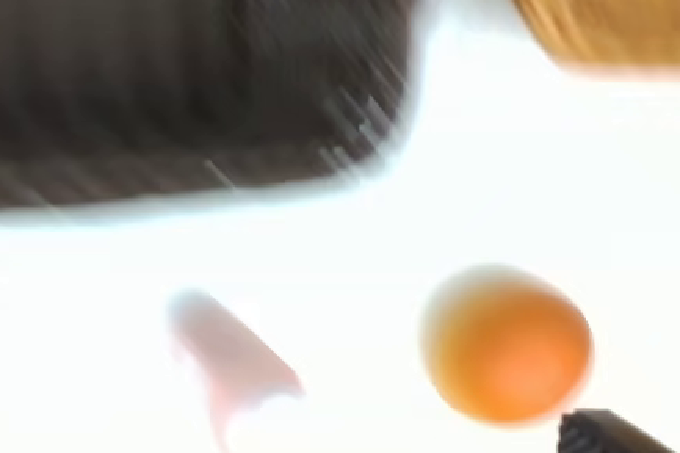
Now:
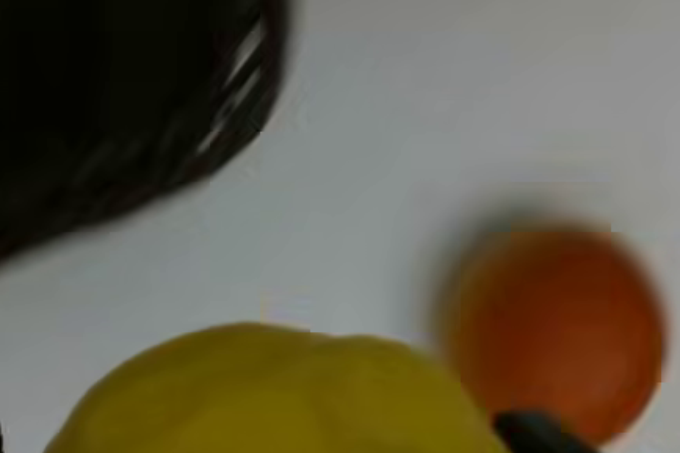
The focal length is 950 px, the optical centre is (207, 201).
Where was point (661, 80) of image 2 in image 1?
[628, 229]
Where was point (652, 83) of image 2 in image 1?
[621, 230]
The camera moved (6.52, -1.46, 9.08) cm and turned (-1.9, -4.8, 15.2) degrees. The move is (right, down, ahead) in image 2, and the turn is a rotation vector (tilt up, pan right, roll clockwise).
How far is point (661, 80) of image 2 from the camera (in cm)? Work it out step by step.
In image 1: (628, 229)
Lens distortion: small
Corrected for the turn = (628, 229) rotated by (1.9, 4.8, -15.2) degrees = (715, 71)
Shift in x = 715 - 661 = 54 px
Pixels from centre = 715 - 207 = 508 px
Depth = (focal length * move right - pixels from centre * move ahead) / shift = (950 * 6.52 - 508 * 9.08) / 54 = (6194 - 4612.64) / 54 = 1581.36 / 54 = 29.3 cm
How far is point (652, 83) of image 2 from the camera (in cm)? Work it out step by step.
In image 1: (621, 230)
Lens distortion: small
Corrected for the turn = (621, 230) rotated by (1.9, 4.8, -15.2) degrees = (708, 74)
Shift in x = 708 - 652 = 56 px
Pixels from centre = 708 - 207 = 501 px
Depth = (focal length * move right - pixels from centre * move ahead) / shift = (950 * 6.52 - 501 * 9.08) / 56 = (6194 - 4549.08) / 56 = 1644.92 / 56 = 29.4 cm
